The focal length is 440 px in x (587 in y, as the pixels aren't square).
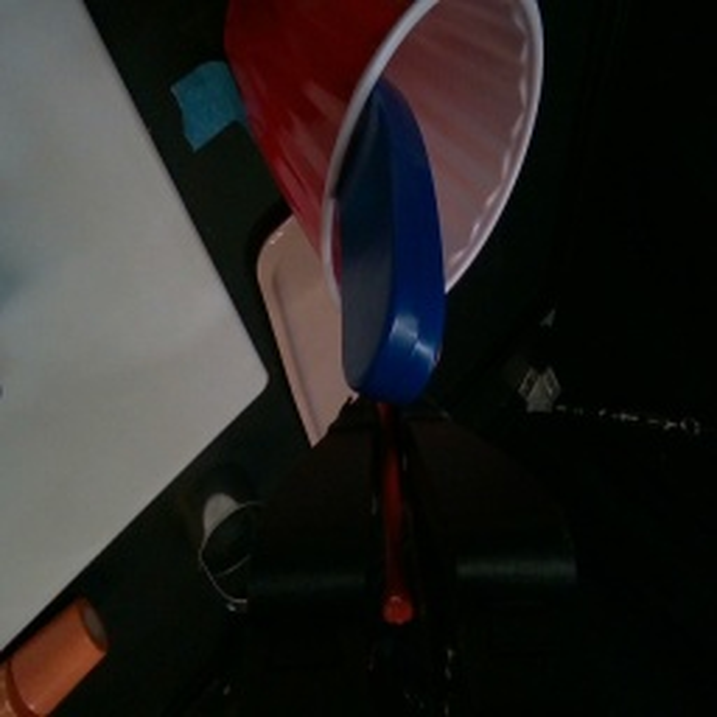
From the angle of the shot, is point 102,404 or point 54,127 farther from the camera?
point 102,404

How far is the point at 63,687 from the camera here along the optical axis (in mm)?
281

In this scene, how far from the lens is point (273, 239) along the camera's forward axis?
259 millimetres

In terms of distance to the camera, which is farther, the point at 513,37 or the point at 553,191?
the point at 553,191

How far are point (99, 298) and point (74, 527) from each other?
125 millimetres

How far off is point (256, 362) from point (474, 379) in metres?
0.337

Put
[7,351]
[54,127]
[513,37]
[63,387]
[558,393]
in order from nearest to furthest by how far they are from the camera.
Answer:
[513,37], [54,127], [7,351], [63,387], [558,393]

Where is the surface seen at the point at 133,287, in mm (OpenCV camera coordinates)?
(-117, -28, 223)

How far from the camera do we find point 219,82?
0.669 ft

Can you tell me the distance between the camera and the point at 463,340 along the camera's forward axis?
1.651 ft

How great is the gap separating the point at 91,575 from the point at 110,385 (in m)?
0.124

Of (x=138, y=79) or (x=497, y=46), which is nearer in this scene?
(x=497, y=46)

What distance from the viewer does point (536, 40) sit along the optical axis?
14.4cm

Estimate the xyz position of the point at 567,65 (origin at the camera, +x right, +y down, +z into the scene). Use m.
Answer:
(0.181, -0.193, 0.381)

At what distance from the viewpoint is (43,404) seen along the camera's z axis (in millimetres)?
220

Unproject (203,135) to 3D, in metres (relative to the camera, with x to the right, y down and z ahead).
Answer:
(-0.076, -0.081, 0.210)

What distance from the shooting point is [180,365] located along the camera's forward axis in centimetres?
26.4

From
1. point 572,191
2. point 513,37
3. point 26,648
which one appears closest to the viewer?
point 513,37

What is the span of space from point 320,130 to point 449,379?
1.391 ft

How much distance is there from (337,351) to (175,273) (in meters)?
0.147

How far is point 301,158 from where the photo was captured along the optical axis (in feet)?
0.461

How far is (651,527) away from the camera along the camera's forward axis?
55.0cm

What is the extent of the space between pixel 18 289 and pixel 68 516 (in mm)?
122
